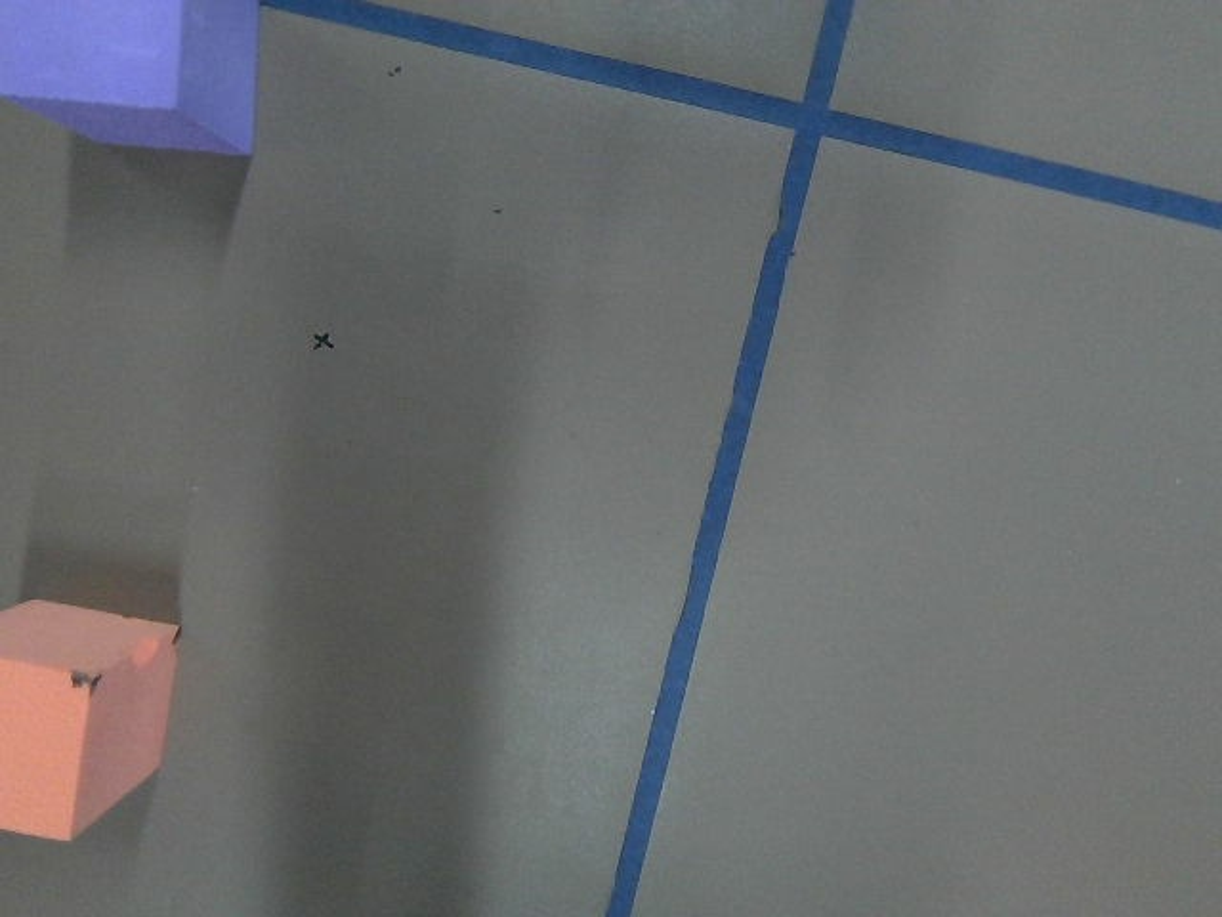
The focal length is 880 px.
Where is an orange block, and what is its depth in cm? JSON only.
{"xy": [67, 742], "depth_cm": 29.3}
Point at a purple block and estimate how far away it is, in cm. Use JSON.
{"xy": [134, 65], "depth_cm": 27.7}
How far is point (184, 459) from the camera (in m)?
0.349
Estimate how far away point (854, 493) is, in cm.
35.3
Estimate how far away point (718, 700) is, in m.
0.360
